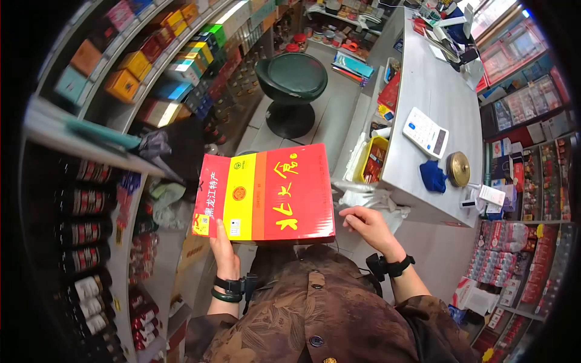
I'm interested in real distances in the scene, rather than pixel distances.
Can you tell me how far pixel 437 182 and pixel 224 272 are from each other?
0.60 metres

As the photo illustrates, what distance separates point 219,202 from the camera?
1.451 feet

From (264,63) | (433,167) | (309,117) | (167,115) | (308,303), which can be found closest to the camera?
(308,303)

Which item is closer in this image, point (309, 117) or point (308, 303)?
point (308, 303)

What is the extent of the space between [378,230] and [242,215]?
0.31 m

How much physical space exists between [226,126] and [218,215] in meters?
1.04

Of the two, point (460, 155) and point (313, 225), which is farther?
point (460, 155)

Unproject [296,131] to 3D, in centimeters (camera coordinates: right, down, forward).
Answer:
(-3.1, -39.2, 141.8)

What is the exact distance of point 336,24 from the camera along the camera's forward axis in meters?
1.37

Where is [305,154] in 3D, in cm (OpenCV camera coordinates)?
(1.1, -6.8, 46.5)

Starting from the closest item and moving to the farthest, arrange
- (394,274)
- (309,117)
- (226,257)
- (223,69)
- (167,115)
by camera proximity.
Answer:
(394,274)
(226,257)
(167,115)
(223,69)
(309,117)

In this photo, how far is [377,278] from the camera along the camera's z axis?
377 millimetres

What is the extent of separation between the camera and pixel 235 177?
0.47 metres

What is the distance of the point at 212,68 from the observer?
1.935 feet

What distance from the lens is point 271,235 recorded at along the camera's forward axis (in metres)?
0.40

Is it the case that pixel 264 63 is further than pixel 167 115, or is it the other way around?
pixel 264 63

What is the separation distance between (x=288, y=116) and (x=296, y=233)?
3.761ft

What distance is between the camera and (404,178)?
0.46 meters

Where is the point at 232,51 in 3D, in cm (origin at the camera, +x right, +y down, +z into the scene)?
(-31.0, -59.7, 65.9)

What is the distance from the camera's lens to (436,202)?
1.530ft

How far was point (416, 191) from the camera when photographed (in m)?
0.47

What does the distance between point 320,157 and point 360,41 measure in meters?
1.69

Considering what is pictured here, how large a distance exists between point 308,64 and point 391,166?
75.2cm
